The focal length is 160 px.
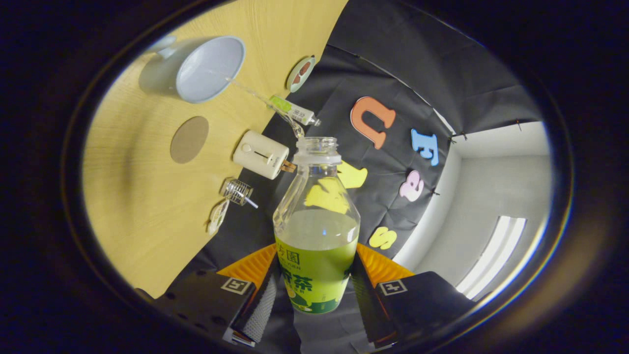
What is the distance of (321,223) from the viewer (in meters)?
0.09

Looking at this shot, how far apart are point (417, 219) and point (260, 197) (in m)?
1.19

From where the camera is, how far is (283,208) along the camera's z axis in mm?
99

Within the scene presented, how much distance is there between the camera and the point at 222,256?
751mm

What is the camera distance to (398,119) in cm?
87.7

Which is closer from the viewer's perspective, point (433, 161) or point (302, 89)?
point (302, 89)

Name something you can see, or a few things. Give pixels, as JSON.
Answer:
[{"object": "table", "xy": [142, 206]}]

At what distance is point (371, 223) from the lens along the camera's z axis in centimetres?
95.7

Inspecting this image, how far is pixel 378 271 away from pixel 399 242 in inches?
50.98

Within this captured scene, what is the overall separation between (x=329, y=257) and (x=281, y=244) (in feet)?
0.11

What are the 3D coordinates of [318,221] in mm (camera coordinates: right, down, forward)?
(0, 27, 89)

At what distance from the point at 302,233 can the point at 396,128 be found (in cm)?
103.9

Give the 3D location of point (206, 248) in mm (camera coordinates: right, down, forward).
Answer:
(-716, 497, 716)

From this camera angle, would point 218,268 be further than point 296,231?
Yes

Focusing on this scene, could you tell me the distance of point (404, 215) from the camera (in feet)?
3.37

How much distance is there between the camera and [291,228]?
0.09 metres

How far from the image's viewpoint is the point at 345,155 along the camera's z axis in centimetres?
83.4

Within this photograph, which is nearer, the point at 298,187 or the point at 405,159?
the point at 298,187
